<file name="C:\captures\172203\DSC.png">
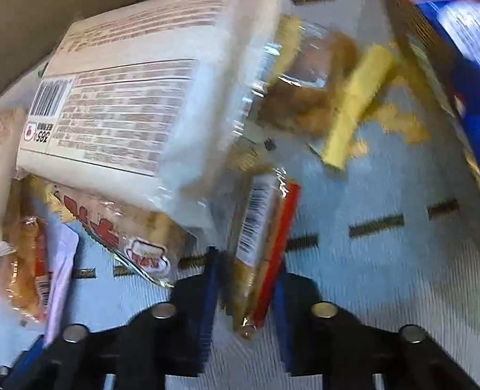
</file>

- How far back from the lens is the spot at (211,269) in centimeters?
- 10.1 centimeters
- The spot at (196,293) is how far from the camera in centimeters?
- 9.0 centimeters
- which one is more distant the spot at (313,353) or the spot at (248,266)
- the spot at (248,266)
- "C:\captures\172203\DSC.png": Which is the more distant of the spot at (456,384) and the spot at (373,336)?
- the spot at (373,336)
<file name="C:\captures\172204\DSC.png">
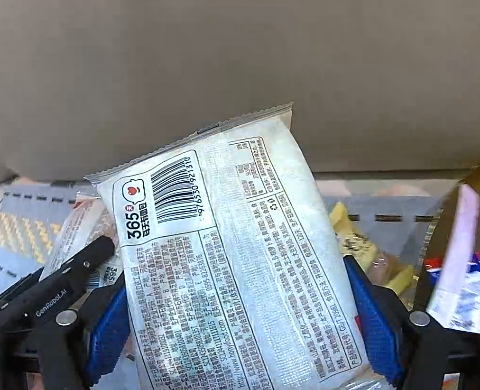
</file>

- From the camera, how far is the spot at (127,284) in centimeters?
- 9.8 centimeters
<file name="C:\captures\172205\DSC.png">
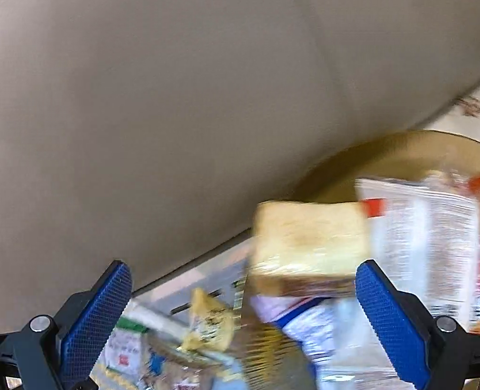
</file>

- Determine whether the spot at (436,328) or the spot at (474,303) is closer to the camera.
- the spot at (436,328)
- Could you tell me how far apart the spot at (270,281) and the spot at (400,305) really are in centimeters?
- 12.5 centimeters
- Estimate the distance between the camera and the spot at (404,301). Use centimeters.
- 7.7 centimeters
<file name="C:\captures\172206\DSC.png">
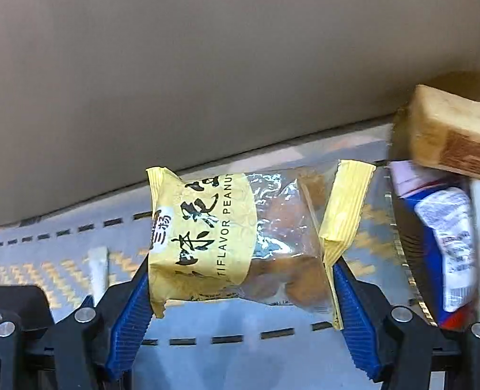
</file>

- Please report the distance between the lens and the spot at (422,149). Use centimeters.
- 16.7 centimeters
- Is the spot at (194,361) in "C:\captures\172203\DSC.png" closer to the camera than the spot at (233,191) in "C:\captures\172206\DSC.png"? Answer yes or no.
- yes
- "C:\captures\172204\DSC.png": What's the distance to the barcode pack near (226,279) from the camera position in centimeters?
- 9.8 centimeters
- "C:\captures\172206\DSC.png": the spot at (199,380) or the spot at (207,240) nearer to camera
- the spot at (207,240)
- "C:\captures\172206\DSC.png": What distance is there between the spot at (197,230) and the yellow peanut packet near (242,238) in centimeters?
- 1.6 centimeters
